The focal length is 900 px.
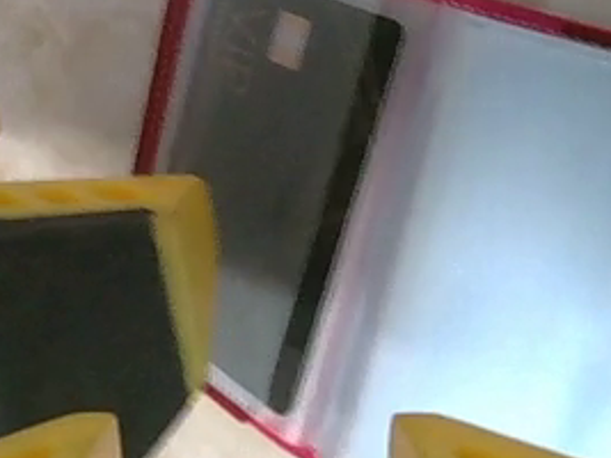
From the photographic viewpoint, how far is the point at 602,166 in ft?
0.51

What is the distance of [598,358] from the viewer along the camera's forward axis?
0.522ft

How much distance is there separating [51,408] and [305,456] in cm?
8.8

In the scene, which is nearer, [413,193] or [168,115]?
[413,193]

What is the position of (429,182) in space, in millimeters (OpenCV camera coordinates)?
(24, -10, 179)

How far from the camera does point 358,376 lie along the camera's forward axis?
194 millimetres

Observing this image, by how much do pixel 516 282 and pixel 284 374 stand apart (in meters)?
0.06

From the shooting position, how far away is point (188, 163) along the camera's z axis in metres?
0.22

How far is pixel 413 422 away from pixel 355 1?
0.380 ft

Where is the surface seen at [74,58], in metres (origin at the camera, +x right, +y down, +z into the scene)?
(-0.067, -0.049, 0.254)

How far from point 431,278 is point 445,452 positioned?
9.8 centimetres

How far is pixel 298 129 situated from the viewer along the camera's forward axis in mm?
198

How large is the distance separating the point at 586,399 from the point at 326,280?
0.06 metres

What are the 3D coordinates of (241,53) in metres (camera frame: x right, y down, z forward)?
(-0.015, -0.041, 0.210)

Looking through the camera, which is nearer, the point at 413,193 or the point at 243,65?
the point at 413,193

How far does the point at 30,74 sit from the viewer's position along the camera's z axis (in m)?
0.27

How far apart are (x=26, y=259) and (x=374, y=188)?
0.280 feet

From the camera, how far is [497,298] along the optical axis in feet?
0.56

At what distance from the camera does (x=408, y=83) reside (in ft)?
0.59

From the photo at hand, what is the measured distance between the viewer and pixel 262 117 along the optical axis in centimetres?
20.6

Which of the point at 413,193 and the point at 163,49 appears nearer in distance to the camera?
the point at 413,193
